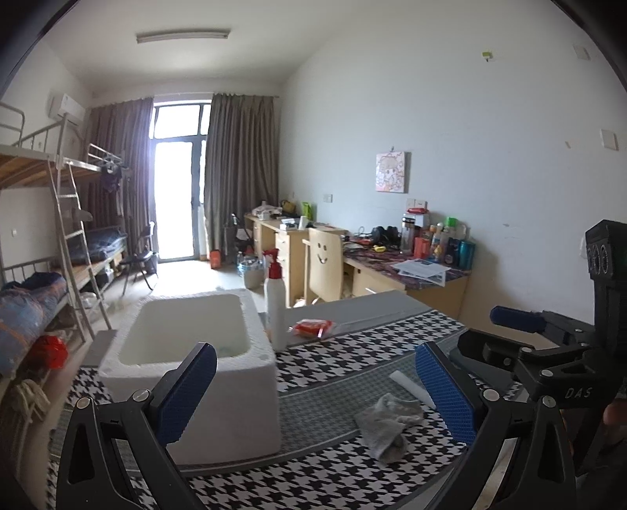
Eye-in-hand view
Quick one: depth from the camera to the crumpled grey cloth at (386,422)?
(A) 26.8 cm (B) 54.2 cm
A
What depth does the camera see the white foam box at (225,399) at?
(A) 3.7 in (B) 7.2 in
B
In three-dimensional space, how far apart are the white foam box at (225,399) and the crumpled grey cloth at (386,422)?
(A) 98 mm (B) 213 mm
B
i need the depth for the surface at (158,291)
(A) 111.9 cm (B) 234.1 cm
B
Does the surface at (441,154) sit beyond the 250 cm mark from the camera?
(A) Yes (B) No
B
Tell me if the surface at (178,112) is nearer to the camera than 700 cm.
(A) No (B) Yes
B
